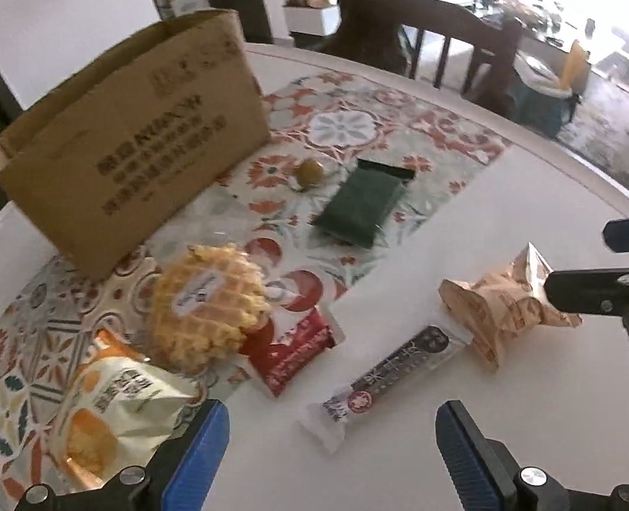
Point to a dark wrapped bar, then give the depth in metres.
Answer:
(388, 377), 0.190 metres

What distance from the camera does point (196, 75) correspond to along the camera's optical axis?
0.261 metres

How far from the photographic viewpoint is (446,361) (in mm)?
202

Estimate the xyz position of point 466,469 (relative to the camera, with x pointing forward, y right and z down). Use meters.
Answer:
(0.077, 0.041, 0.056)

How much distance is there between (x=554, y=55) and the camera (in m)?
1.268

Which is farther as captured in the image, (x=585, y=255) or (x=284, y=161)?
(x=284, y=161)

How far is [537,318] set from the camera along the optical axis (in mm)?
180

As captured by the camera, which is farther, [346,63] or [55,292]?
[346,63]

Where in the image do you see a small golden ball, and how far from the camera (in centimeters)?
[308,171], 30.8 centimeters

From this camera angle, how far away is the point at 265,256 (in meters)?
0.275

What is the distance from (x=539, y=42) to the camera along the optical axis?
1.301 metres

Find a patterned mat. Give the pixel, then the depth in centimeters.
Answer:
(366,121), 36.6 centimeters

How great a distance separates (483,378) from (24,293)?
46.6 cm

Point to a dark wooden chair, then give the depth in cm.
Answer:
(426, 14), 49.6 cm

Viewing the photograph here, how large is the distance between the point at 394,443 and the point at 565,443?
0.361 ft

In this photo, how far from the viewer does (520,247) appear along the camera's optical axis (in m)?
0.243

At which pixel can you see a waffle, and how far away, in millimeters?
(205, 307), 225 millimeters

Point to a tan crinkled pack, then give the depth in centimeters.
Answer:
[494, 307], 18.6 centimeters

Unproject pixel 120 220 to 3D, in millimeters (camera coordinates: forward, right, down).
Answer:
(279, -167, -36)

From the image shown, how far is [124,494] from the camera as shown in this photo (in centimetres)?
6.0

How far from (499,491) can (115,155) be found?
0.993 ft

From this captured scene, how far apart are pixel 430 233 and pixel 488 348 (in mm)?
106

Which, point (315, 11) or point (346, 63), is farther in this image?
point (315, 11)
